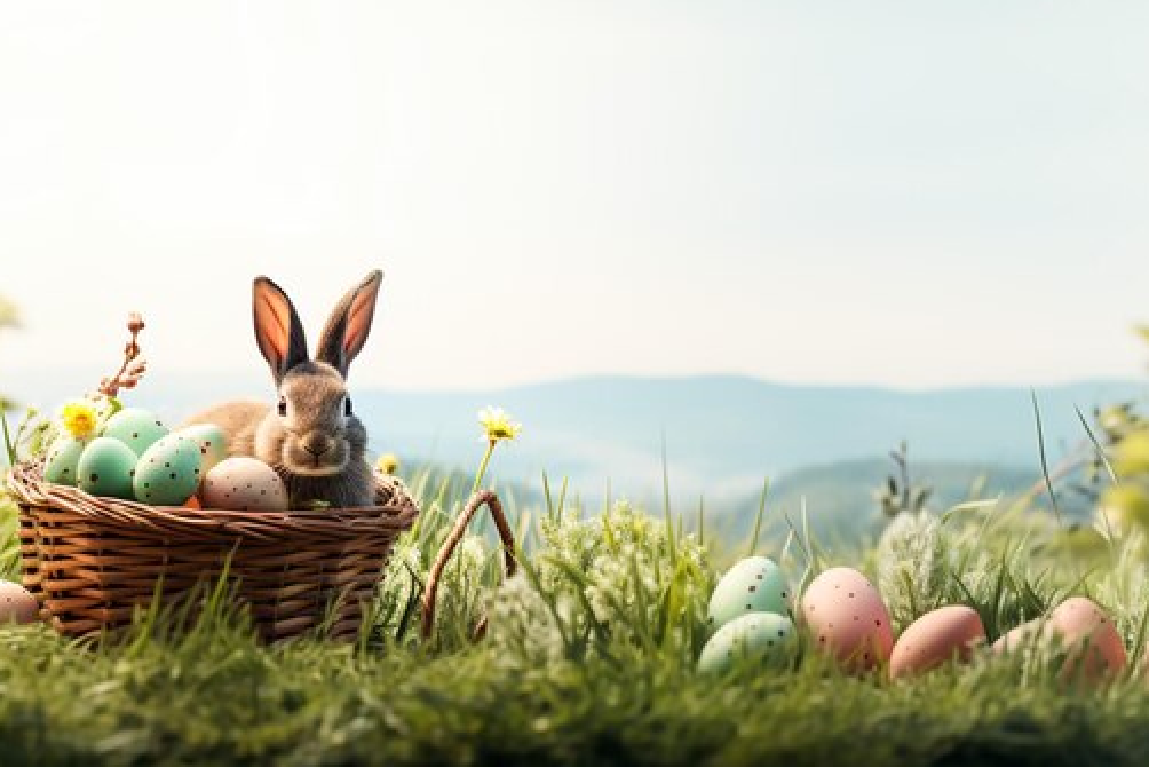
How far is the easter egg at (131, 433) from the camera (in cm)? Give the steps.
Edge pixels: (111, 415), (157, 441)
Actual size ≈ 9.8 cm
Apparent size = √((157 − 111)² + (441 − 415)²) = 53 px
Focal length ≈ 1630 px
Depth = focal length × actual size / apparent size = 1630 × 9.8 / 53 = 301.4 cm
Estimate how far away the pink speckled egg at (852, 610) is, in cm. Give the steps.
Edge pixels: (846, 566), (847, 665)
Actual size ≈ 17.5 cm
Apparent size = √((847 − 846)² + (665 − 566)²) = 99 px
Depth = focal length × actual size / apparent size = 1630 × 17.5 / 99 = 288.1 cm
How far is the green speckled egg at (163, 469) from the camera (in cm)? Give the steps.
Edge pixels: (171, 433), (170, 506)
Actual size ≈ 12.6 cm
Apparent size = √((171 − 170)² + (506 − 433)²) = 73 px
Depth = focal length × actual size / apparent size = 1630 × 12.6 / 73 = 281.3 cm
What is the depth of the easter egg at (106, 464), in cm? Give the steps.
Edge pixels: (106, 436), (106, 497)
Actual size ≈ 10.7 cm
Apparent size = 497 − 436 = 61 px
Depth = focal length × actual size / apparent size = 1630 × 10.7 / 61 = 285.9 cm
